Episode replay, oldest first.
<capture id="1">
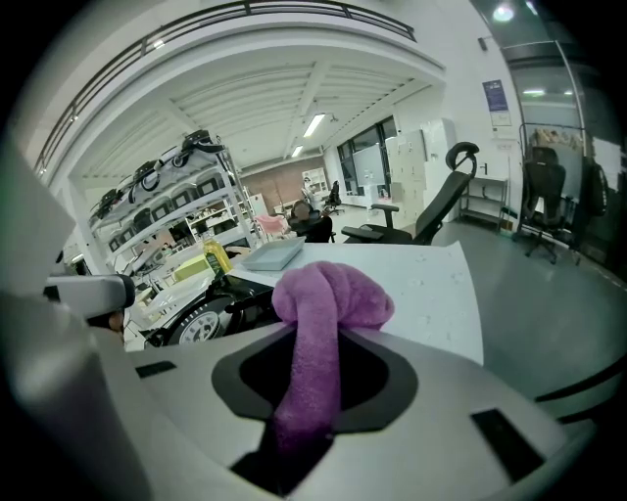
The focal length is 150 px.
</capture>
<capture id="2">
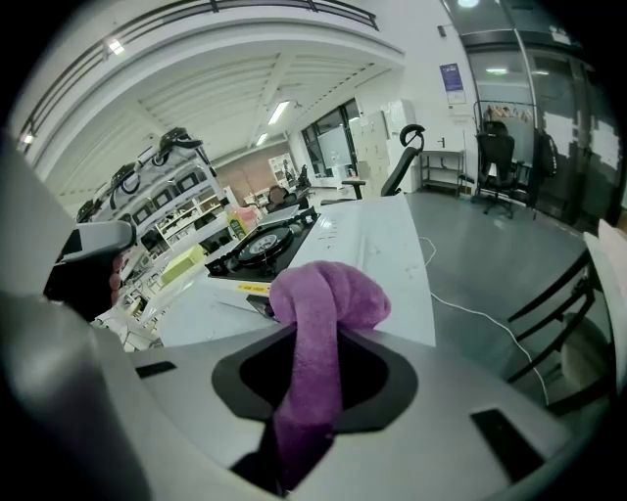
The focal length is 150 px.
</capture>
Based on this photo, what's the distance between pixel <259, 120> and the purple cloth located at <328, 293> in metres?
roughly 4.84 meters
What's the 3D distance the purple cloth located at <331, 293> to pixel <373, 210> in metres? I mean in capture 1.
The distance is about 4.38 meters.
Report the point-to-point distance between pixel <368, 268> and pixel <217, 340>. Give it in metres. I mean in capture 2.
~0.32 meters
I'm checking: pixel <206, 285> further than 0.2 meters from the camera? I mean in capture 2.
yep
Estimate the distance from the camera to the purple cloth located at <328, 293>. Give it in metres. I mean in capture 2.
That's 0.10 meters.
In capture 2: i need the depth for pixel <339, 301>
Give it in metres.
Depth: 0.10 meters.
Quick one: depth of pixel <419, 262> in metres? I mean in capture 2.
Around 0.23 meters.
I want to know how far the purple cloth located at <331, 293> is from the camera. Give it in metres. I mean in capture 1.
0.09 meters.
